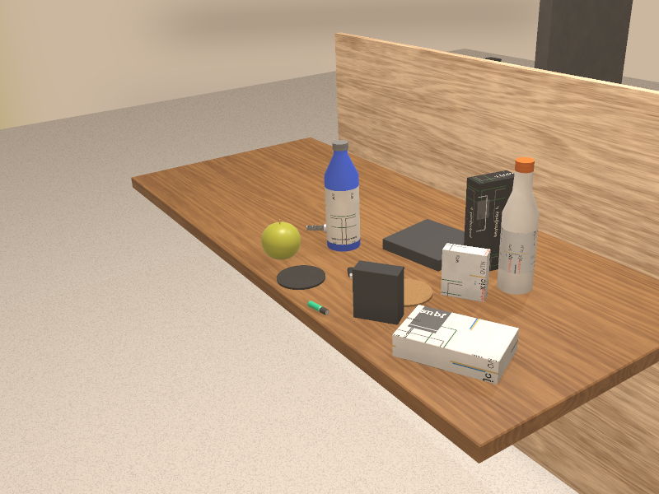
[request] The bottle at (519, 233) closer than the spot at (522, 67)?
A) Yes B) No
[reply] A
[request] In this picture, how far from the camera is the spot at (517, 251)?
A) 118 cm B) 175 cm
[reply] A
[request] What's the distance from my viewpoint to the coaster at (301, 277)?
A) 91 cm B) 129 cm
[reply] B
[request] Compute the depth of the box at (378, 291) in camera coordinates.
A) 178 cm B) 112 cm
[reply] B
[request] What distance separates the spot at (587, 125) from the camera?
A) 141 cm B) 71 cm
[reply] A
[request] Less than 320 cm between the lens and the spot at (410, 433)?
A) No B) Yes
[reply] B
